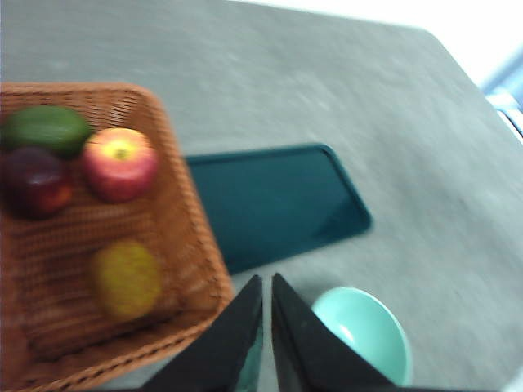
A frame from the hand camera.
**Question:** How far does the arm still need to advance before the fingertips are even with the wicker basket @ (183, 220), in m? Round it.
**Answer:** I'd say 0.24 meters.

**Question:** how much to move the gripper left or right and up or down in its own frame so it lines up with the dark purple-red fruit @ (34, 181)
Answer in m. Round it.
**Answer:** The gripper should go 0.20 meters to the left and 0.03 meters down.

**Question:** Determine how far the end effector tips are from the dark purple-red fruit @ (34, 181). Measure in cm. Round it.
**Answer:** 28 centimeters from the fingertips.

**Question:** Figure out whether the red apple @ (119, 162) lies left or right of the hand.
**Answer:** Left, that's it.

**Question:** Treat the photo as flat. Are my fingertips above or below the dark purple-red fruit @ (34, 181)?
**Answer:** In the photo, the fingertips are below the dark purple-red fruit @ (34, 181).

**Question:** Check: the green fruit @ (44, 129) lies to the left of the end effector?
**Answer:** Yes.

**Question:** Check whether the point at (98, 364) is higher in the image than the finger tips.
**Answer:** No.

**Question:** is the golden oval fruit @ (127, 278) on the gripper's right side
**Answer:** No.

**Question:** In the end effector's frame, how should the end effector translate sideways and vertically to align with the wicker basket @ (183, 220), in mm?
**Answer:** In the gripper frame, pointing the fingers straight at the wicker basket @ (183, 220) calls for a shift of 86 millimeters to the left and 83 millimeters down.

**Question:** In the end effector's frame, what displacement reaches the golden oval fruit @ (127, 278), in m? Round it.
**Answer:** The hand-frame displacement from the fingertips to the golden oval fruit @ (127, 278) is 0.12 meters to the left, 0.11 meters down and 0.17 meters forward.

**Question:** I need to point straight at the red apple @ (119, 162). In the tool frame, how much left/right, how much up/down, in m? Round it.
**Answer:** The alignment correction needed for the red apple @ (119, 162) in the tool frame is 0.14 meters to the left and 0.02 meters down.

